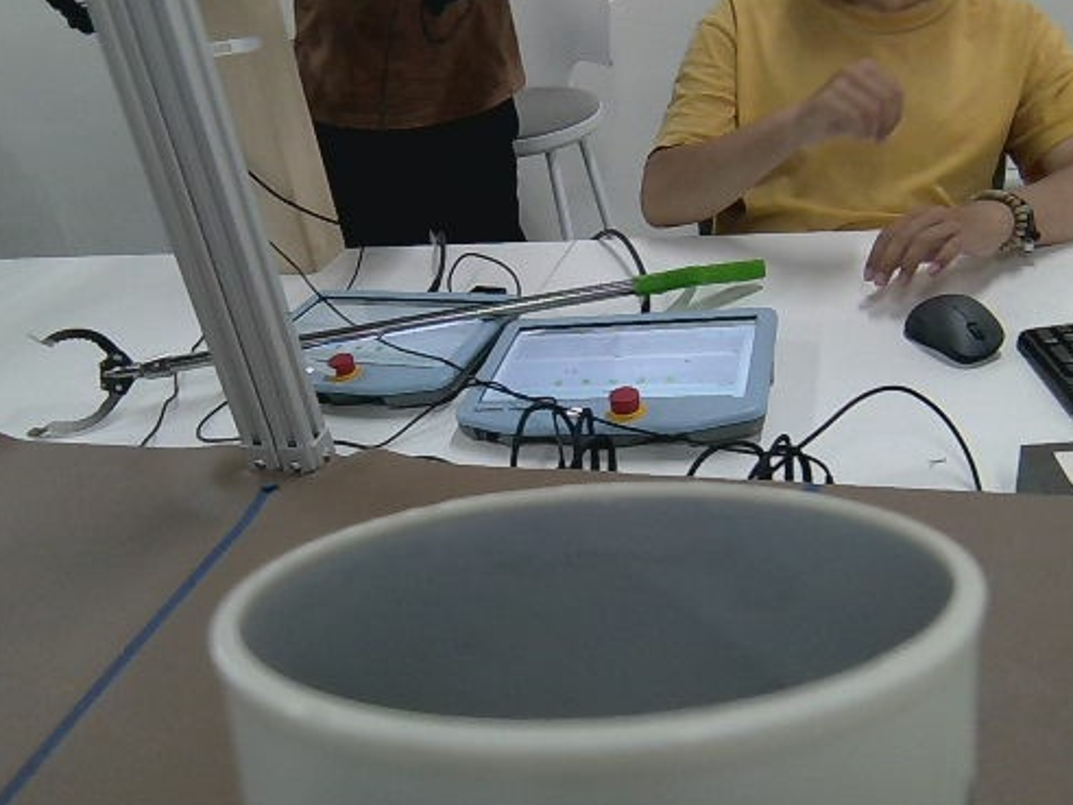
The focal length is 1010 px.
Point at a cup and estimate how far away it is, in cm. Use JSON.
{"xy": [618, 727], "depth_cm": 8.8}
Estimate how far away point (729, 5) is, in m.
1.400
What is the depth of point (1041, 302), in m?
1.045
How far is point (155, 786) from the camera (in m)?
0.549
